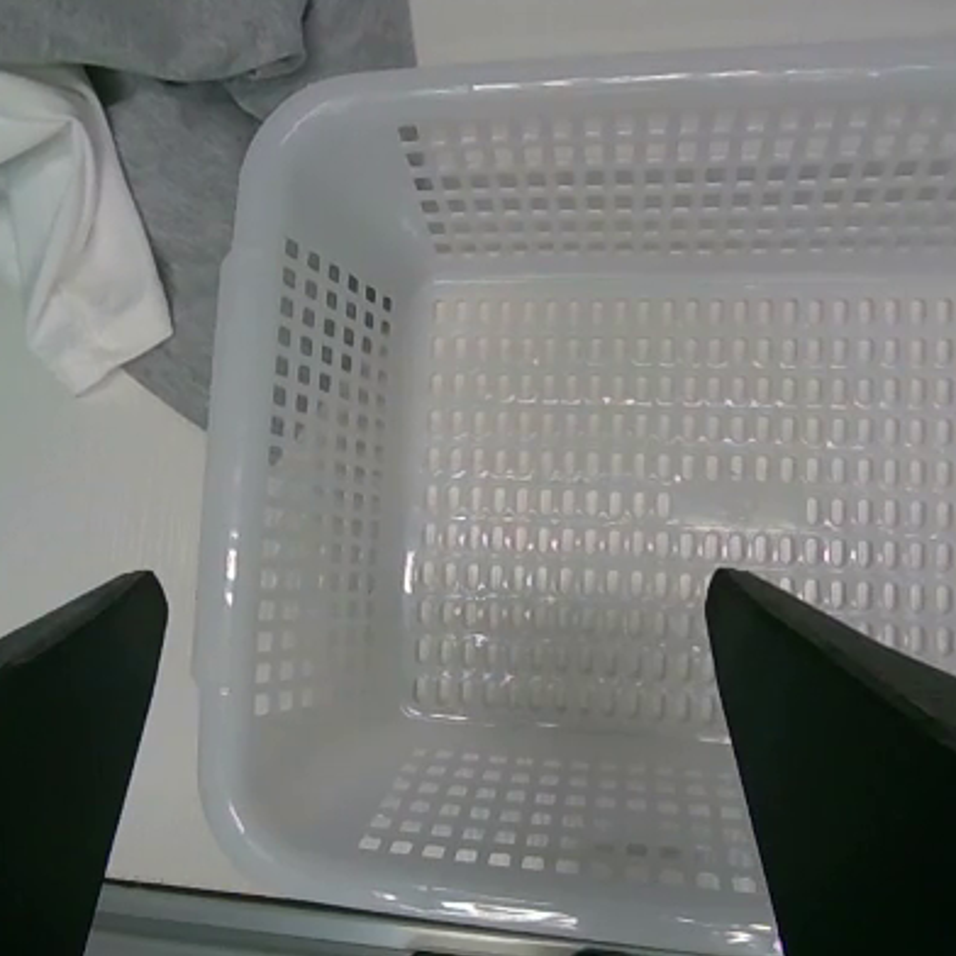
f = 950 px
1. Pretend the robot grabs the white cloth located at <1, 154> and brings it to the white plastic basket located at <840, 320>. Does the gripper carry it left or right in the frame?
right
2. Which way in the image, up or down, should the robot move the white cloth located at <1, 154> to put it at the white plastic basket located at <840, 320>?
down
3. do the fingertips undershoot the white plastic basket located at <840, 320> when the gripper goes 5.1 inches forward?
yes
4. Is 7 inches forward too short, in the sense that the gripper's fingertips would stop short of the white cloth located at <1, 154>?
yes
